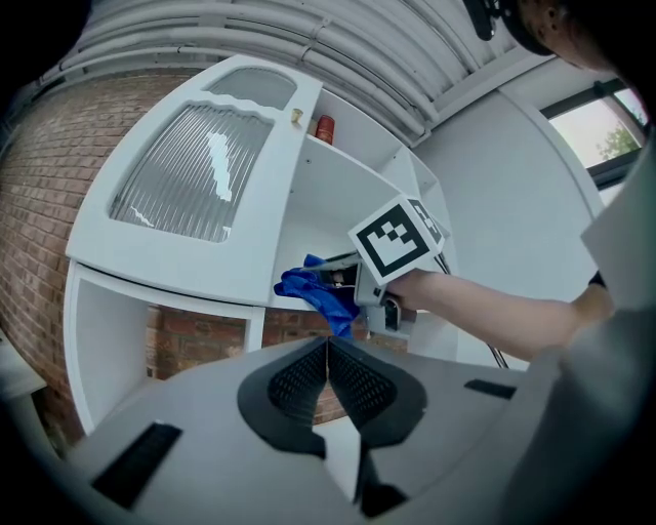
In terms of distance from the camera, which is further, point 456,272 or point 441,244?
point 456,272

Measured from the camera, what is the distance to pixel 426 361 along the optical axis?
2.52 inches

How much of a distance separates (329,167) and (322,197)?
0.120m

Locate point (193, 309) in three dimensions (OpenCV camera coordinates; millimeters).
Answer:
(-151, 54, 137)

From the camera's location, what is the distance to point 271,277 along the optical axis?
0.172 m

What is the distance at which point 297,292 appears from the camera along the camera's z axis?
20.7 cm

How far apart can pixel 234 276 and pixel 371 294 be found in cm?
14.8

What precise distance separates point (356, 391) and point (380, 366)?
25 millimetres

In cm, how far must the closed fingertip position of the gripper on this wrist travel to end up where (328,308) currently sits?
8.8

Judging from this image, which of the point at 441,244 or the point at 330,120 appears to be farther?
the point at 330,120

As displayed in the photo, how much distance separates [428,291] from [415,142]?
146.5 cm

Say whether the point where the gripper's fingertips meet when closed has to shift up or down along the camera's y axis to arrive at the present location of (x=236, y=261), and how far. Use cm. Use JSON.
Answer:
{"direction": "up", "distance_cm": 5.2}

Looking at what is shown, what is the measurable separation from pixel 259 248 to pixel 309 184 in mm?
306

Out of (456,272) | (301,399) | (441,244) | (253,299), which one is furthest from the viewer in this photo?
(456,272)

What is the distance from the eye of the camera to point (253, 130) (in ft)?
0.659

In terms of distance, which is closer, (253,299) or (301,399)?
(301,399)

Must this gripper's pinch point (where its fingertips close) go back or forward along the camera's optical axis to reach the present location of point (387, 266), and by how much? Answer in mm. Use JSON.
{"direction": "forward", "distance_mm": 29}

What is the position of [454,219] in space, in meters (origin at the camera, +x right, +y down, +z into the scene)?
(0.840, -0.273, 0.843)

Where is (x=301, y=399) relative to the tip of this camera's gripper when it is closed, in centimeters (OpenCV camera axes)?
(-2.3, 2.8, -3.8)

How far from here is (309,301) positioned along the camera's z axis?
207mm

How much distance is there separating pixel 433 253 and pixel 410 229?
0.029m

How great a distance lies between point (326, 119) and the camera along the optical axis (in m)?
0.423

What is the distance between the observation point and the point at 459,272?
2.540ft

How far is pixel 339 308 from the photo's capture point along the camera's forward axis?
7.76 inches

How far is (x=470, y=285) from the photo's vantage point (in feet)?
0.460

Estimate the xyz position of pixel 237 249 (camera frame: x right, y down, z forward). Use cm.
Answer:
(-10.1, -1.3, 15.8)

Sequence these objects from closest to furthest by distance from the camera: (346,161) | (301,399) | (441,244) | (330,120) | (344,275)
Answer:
1. (301,399)
2. (441,244)
3. (344,275)
4. (346,161)
5. (330,120)
